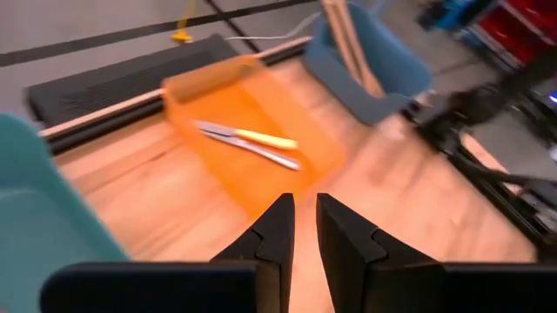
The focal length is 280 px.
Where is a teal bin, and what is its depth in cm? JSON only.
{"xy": [55, 236], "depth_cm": 30.8}
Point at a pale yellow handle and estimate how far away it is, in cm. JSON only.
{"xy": [285, 143], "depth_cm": 49.3}
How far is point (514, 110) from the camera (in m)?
3.42
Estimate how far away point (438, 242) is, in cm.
55.1
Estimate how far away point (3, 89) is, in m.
1.18
